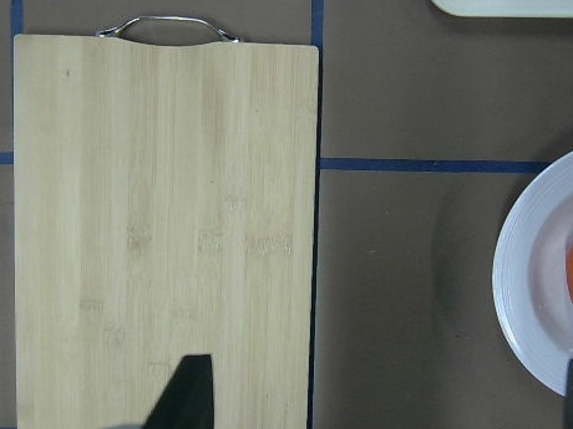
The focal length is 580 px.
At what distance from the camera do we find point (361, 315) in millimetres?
491

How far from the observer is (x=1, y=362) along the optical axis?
515 mm

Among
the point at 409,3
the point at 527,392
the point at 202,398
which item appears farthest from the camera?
the point at 527,392

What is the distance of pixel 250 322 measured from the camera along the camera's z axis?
1.608ft

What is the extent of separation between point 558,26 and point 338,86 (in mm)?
187

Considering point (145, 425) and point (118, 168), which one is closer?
point (145, 425)

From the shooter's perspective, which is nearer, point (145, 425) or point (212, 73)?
point (145, 425)

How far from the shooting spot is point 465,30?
453 millimetres

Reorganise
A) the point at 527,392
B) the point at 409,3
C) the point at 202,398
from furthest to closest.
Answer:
the point at 527,392
the point at 409,3
the point at 202,398

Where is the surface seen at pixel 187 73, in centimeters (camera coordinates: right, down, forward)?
(-7.9, -11.3, 46.4)

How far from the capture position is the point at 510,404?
49.8 centimetres

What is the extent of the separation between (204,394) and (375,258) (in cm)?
35.2

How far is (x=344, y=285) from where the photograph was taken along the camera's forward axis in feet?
1.603

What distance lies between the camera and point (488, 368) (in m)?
0.494

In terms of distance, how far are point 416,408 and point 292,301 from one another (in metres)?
0.145

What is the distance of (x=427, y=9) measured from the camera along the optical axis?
0.452m

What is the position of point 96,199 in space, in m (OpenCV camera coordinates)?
(-0.154, -0.013, 0.482)

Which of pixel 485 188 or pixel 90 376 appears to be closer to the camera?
pixel 485 188

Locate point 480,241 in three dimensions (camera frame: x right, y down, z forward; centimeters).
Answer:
(16.3, 2.3, 47.8)

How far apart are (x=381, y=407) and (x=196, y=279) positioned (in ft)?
0.636

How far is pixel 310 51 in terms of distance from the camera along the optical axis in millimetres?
457

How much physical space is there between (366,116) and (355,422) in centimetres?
26.3

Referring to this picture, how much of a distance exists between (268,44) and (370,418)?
0.329 meters
